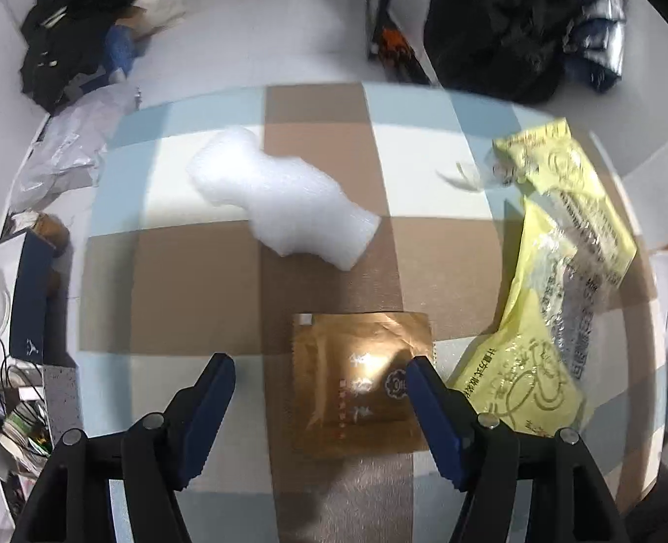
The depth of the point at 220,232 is 13.3 cm.
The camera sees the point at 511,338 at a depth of 12.5 cm.
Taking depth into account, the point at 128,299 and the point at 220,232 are 5.6 cm apart.
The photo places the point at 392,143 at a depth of 16.0 cm.
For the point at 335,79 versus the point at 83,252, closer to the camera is the point at 83,252.
